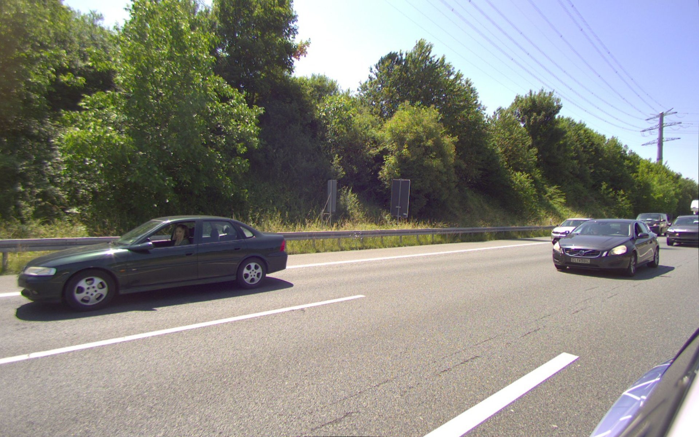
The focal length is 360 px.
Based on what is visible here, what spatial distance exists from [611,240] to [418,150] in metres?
14.7

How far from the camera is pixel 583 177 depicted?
56243 mm

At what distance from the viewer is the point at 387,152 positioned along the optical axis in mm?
26067

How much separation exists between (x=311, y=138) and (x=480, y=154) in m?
15.9

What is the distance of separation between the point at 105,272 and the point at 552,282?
8.74 meters

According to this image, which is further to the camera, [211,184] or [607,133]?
[607,133]

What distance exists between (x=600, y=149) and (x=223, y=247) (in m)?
73.9

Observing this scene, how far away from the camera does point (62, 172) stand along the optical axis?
1170cm

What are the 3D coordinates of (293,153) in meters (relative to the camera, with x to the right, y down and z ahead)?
(-3.08, -3.52, 21.90)

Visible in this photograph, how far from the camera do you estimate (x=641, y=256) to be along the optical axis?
9.51 meters

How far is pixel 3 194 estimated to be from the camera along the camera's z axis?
12043 mm

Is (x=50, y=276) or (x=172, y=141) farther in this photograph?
(x=172, y=141)

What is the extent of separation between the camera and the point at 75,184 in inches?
540

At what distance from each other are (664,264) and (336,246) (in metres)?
11.2

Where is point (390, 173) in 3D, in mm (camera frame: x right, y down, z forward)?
(3114, -2693, 24595)

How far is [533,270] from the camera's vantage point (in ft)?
31.9

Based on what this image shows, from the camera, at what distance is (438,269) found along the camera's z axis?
9.94 m

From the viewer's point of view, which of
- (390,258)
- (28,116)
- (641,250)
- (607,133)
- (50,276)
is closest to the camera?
(50,276)

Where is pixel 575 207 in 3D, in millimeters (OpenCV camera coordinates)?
(30947, -930, 48512)

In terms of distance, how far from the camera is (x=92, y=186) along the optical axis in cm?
1387

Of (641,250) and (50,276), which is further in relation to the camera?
(641,250)

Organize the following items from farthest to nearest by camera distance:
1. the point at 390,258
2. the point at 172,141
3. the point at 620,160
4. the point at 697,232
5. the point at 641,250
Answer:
the point at 620,160, the point at 697,232, the point at 172,141, the point at 390,258, the point at 641,250

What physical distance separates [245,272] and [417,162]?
17.9 meters
